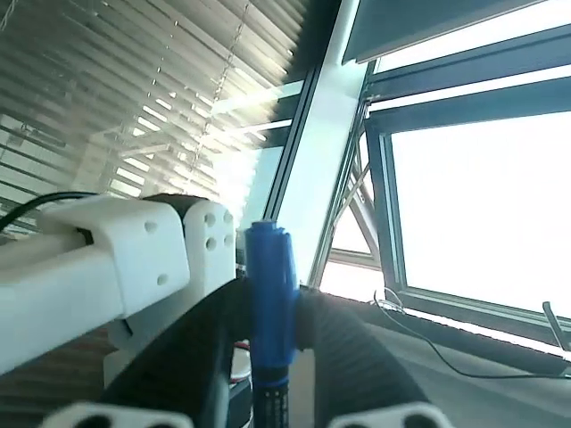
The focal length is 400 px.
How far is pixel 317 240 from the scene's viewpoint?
887 mm

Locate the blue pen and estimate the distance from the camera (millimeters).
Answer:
(269,295), 121 millimeters

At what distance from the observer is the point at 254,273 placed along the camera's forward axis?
0.12 meters

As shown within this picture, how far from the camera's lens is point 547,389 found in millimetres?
372

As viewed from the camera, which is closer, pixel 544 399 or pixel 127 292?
pixel 127 292

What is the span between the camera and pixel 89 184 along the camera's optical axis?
603mm

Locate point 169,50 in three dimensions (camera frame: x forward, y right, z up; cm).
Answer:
(66.2, -20.9, 26.9)

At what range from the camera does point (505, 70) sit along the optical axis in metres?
0.68

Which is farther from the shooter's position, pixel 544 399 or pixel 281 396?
pixel 544 399

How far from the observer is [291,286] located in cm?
12.3

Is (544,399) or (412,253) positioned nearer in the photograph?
(544,399)

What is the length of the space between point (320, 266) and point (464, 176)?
1.158ft

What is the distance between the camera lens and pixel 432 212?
883mm

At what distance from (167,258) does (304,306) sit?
57 mm

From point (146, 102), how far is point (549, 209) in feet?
2.32

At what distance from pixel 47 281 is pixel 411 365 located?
456 mm

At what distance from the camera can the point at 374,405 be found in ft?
0.26

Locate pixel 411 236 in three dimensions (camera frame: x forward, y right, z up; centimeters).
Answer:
(93.6, 26.8, -5.2)
